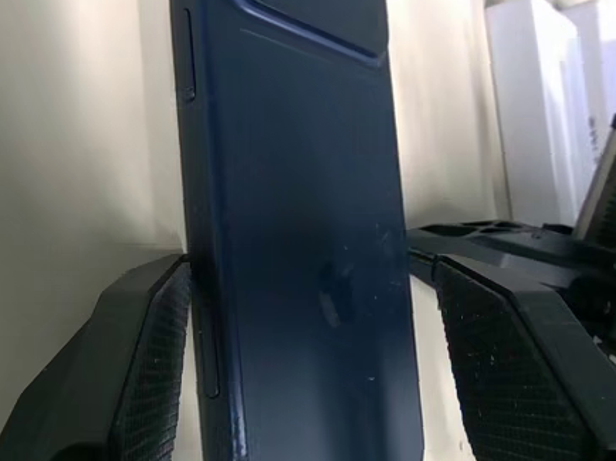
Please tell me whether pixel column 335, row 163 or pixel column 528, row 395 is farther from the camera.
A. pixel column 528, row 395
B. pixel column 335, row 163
B
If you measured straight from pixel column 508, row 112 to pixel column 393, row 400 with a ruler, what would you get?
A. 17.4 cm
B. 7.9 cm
A
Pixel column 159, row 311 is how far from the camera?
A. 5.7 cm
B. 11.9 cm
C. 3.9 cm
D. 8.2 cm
D
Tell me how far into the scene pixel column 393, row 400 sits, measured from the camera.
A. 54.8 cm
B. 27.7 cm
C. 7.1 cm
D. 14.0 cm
D
